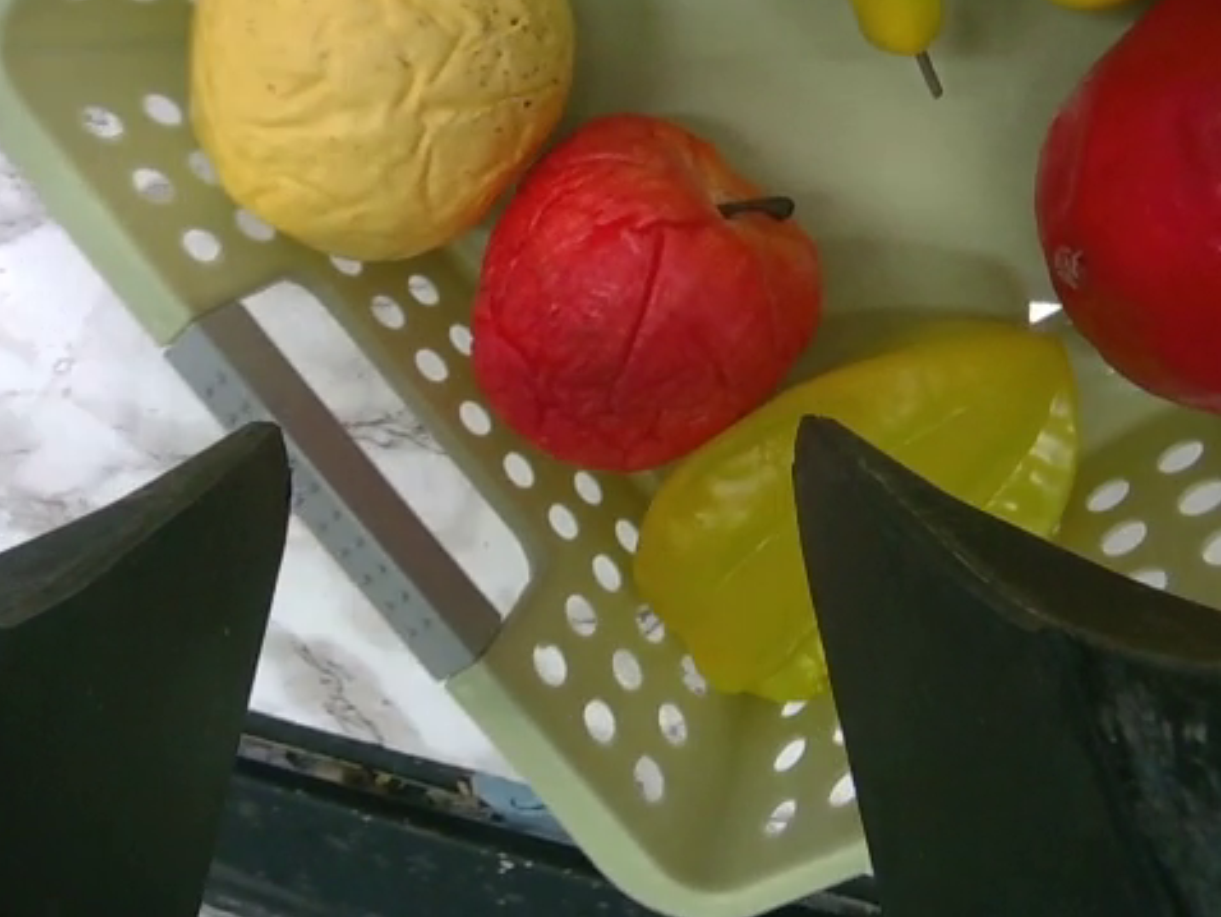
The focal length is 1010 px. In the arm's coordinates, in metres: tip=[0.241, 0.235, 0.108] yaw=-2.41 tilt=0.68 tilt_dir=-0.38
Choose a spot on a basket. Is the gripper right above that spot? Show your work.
Basket: at (711, 803)
Going straight down, the gripper lands at: (603, 378)
Gap right in the picture ≈ 0.022 m
Gap up in the picture ≈ -0.087 m
Picture right, in the arm's axes = (cos(yaw), sin(yaw)) = (cos(-2.41), sin(-2.41)) = (-0.744, -0.668)
Picture up, in the arm's axes = (-sin(yaw), cos(yaw)) = (0.668, -0.744)
Move = gap right × picture right + gap up × picture up = 0.022 × (-0.744, -0.668) + (-0.087) × (0.668, -0.744) = (-0.074, 0.050) m
New position = tip + move = (0.241, 0.235) + (-0.074, 0.050) = (0.167, 0.285) m
Distance to move = √((-0.074)² + 0.050²) = 0.089 m
Lined up (within 0.02 m)? 0.089 ≥ 0.02, so no
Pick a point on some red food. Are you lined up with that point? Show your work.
Red food: at (642, 318)
Going straight down, the gripper lands at: (603, 378)
Gap right in the picture ≈ 0.007 m
Gap up in the picture ≈ 0.011 m
Picture right, in the arm's axes = (cos(yaw), sin(yaw)) = (cos(-2.41), sin(-2.41)) = (-0.744, -0.668)
Picture up, in the arm's axes = (-sin(yaw), cos(yaw)) = (0.668, -0.744)
Move = gap right × picture right + gap up × picture up = 0.007 × (-0.744, -0.668) + 0.011 × (0.668, -0.744) = (0.002, -0.013) m
New position = tip + move = (0.241, 0.235) + (0.002, -0.013) = (0.243, 0.222) m
Distance to move = √(0.002² + (-0.013)²) = 0.013 m
Lined up (within 0.02 m)? 0.013 < 0.02, so yes
